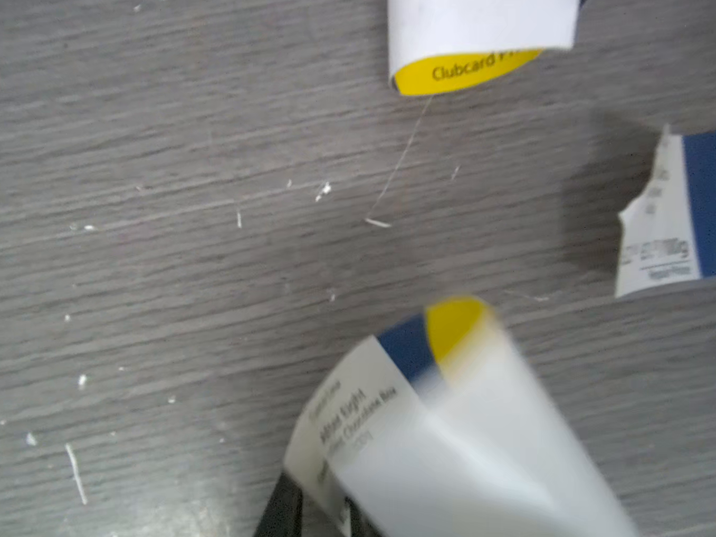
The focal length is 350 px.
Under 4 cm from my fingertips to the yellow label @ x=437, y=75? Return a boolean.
False
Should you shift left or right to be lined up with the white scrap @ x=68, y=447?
left
